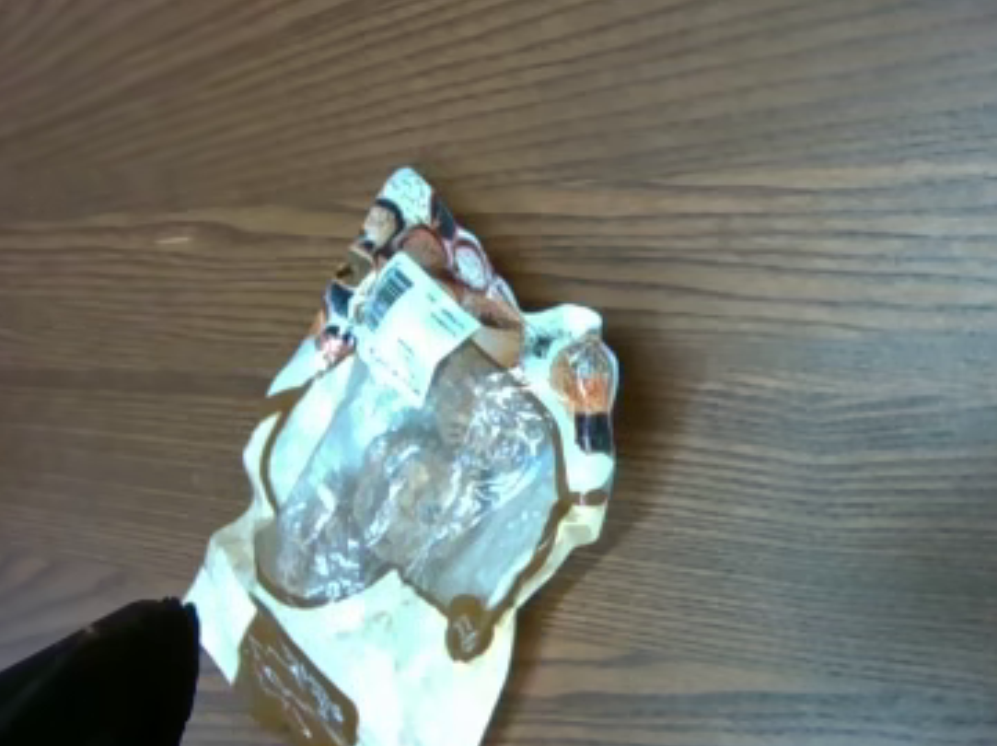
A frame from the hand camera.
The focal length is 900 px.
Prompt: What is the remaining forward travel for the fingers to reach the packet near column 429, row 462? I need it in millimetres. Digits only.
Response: 190

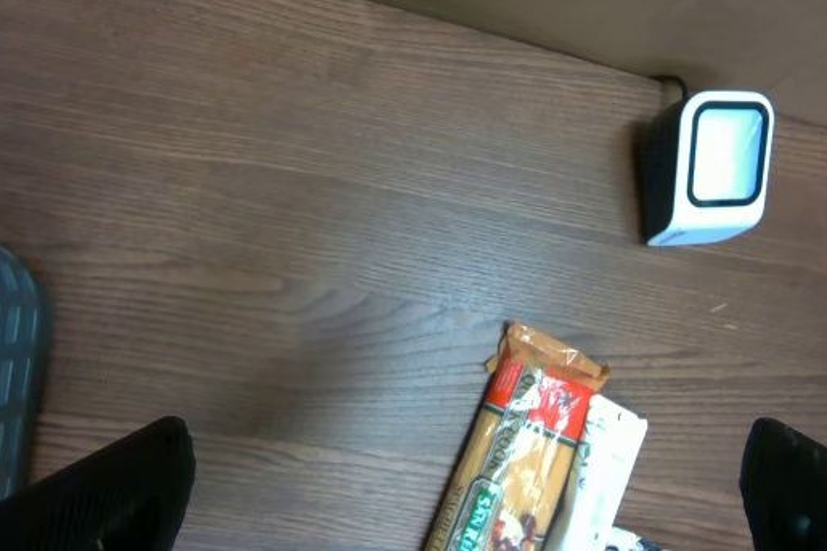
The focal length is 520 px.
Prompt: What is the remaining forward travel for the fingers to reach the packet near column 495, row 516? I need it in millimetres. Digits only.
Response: 201

